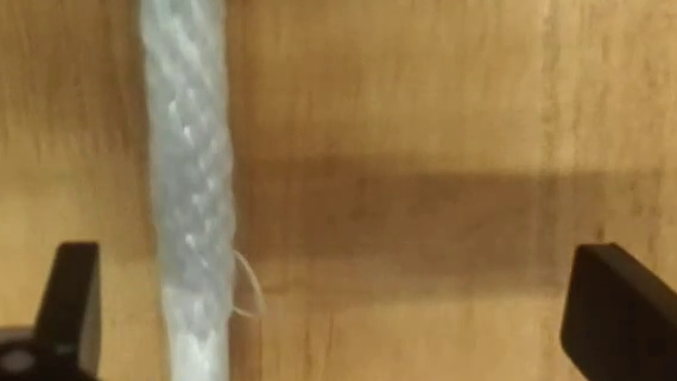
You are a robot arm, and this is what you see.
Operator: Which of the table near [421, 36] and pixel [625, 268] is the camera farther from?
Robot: the table near [421, 36]
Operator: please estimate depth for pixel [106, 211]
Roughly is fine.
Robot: 18 centimeters
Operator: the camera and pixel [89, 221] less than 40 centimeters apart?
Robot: yes
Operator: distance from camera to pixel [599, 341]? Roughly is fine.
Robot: 16 centimeters
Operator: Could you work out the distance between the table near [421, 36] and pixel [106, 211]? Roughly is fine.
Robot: 8 centimeters
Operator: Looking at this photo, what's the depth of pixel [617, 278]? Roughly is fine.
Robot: 15 centimeters
